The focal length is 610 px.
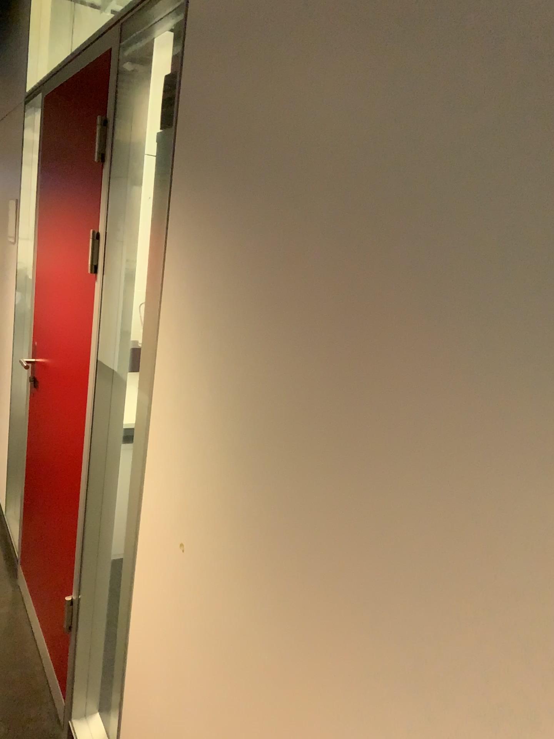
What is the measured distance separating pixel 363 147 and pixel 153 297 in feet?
3.38

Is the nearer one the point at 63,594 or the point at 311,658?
the point at 311,658

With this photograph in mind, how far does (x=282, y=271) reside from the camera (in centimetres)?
88

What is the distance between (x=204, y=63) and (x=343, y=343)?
697 mm

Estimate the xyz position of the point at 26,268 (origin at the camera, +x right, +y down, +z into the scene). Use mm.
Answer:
(-1262, -469, 3100)

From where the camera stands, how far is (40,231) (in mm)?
2262

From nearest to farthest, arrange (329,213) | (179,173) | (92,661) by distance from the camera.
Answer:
(329,213) → (179,173) → (92,661)

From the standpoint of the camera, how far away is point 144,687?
136 cm

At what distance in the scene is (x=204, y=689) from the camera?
1078 mm

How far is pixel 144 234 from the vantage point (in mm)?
1674

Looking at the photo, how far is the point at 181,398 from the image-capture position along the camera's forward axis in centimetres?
119

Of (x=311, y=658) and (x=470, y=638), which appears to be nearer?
(x=470, y=638)

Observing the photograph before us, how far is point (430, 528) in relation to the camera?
624 mm

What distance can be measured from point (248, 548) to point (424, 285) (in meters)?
0.53

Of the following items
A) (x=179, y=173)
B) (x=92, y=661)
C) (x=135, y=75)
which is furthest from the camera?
(x=92, y=661)

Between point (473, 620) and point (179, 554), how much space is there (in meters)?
0.74

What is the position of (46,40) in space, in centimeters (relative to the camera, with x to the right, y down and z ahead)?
(-105, -146, 280)

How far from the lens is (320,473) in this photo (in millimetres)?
793

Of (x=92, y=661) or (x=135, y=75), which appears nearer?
(x=135, y=75)

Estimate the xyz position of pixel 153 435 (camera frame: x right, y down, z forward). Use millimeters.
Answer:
(-268, 162, 1335)

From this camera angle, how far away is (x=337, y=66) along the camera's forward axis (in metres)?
0.77

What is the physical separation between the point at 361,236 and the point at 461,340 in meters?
0.20

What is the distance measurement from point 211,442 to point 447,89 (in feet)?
2.24
